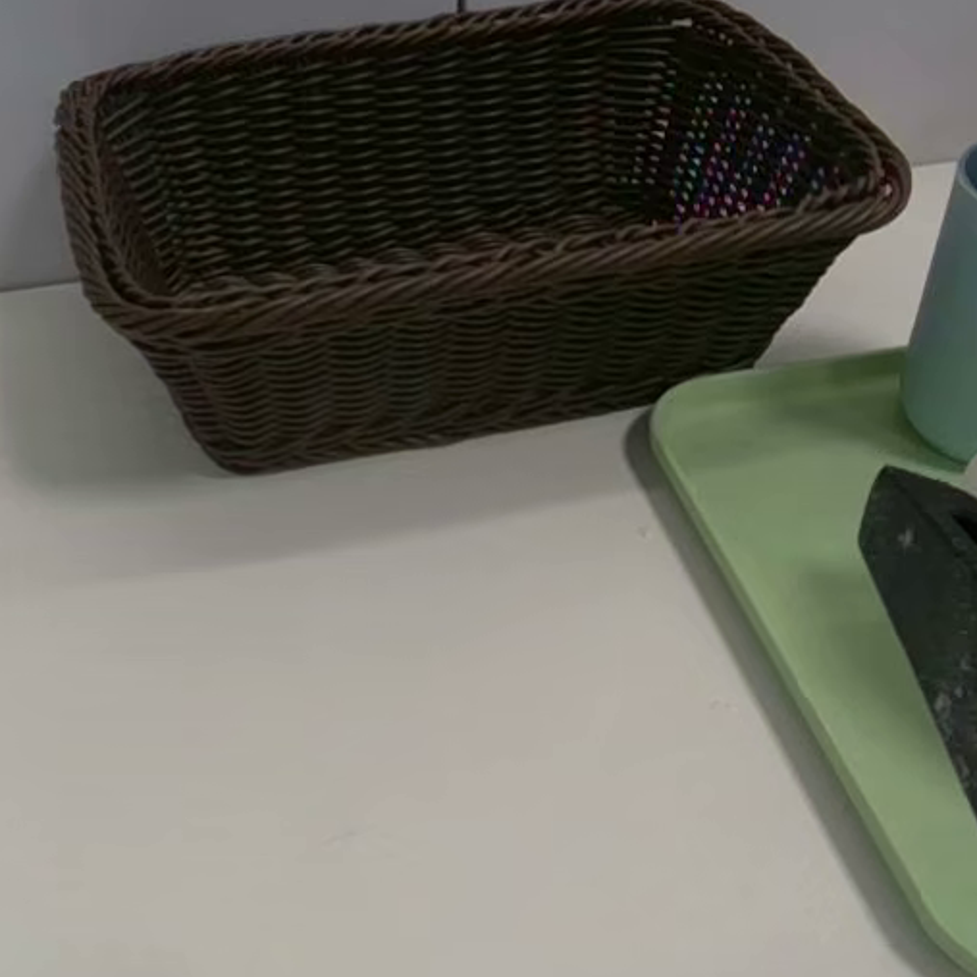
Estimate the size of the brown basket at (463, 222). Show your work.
True size ≈ 29.1 cm
Edges: (84, 283), (898, 153)
Size in the image = √((898 − 84)² + (283 − 153)²) = 824 px
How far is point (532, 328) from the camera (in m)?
0.444
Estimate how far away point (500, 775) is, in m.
0.380
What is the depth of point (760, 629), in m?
0.400
